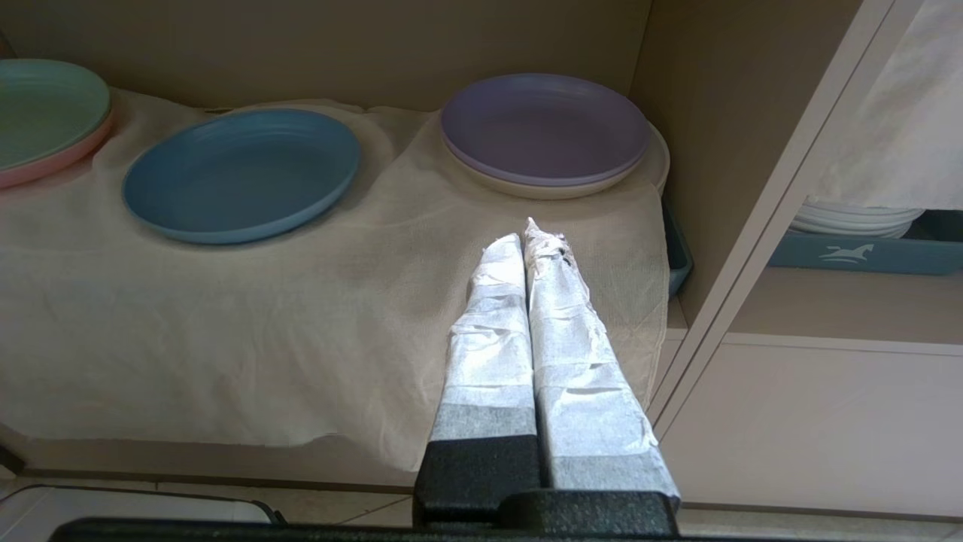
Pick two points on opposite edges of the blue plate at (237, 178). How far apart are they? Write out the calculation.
Physical size ≈ 20.5 cm
Edges: (124, 197), (360, 158)
Size in the image = √((360 − 124)² + (197 − 158)²) = 239 px
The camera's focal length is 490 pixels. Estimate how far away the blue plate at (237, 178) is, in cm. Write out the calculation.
Distance = focal length × physical size / size in the image = 490 × 20.5 / 239 = 42.0 cm
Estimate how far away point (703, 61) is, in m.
0.45
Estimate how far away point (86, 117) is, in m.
0.49
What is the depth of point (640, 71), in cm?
60.3
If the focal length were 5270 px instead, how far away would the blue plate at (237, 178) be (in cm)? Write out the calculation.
Distance = focal length × physical size / size in the image = 5270 × 20.5 / 239 = 452.0 cm
